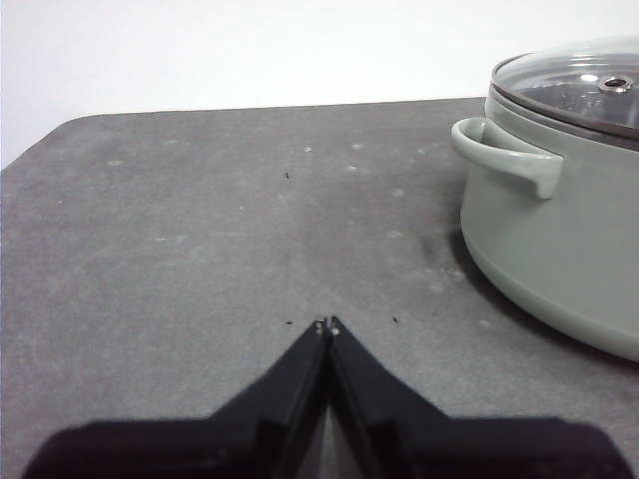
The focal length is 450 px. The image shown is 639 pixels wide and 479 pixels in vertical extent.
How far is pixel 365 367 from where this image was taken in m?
0.098

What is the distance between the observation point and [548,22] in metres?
0.723

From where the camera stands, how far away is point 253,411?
0.080 m

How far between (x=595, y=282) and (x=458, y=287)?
10.5 centimetres

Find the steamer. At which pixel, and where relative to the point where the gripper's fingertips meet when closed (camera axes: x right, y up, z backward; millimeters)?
(559, 230), offset (125, 32, -112)

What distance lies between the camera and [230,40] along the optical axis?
0.699 m

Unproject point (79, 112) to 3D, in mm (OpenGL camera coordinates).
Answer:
(-398, 207, -735)

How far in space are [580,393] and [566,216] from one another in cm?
10.0

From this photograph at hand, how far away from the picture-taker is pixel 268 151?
0.582 metres

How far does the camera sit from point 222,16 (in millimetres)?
680

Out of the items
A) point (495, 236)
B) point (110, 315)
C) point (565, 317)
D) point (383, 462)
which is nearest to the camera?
point (383, 462)

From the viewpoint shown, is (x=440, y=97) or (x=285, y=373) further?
(x=440, y=97)

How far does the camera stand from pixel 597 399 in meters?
0.250

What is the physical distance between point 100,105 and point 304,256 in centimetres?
54.8

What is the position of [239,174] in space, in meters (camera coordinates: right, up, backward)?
(-0.101, 0.077, -0.525)

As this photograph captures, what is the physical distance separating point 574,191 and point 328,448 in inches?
7.14

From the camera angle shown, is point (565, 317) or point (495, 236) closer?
point (565, 317)

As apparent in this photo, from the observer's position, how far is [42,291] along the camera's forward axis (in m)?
0.343
